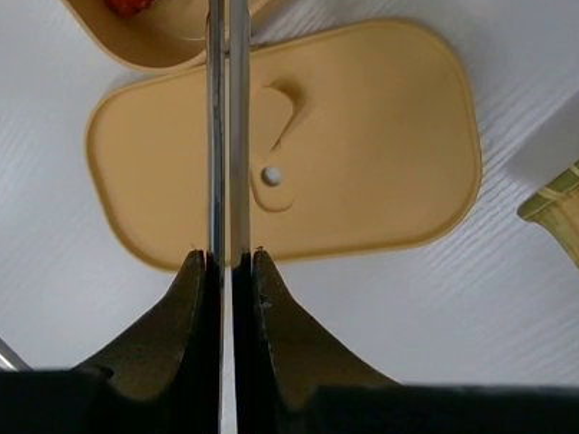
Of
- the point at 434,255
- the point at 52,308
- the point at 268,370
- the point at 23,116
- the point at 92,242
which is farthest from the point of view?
the point at 52,308

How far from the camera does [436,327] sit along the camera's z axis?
0.924 ft

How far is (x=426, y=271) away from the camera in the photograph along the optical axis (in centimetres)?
27.2

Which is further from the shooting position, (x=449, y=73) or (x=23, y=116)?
(x=23, y=116)

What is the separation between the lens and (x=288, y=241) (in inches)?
10.94

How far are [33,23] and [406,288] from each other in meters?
0.230

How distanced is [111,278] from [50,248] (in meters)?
0.042

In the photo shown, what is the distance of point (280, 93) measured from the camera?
241 millimetres

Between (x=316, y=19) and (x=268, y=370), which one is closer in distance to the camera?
(x=268, y=370)

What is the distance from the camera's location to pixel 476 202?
254 millimetres

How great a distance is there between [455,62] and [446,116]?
0.023 m

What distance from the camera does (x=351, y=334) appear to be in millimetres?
296

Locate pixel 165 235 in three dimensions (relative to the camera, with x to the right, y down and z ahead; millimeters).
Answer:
(-66, 10, 294)

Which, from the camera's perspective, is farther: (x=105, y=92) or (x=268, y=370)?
(x=105, y=92)

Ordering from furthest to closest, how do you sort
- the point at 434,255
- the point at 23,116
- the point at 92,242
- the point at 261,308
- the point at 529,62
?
the point at 92,242, the point at 23,116, the point at 434,255, the point at 529,62, the point at 261,308

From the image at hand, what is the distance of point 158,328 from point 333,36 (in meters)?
0.174

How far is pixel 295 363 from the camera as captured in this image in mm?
81

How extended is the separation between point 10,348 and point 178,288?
12.21 inches

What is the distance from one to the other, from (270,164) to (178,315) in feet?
0.564

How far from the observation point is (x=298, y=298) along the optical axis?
11.63 inches

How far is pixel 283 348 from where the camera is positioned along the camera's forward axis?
0.087m

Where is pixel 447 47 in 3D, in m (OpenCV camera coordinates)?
(0.063, -0.068, 0.226)

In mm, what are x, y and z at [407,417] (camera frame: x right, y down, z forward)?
(7, 11, 33)
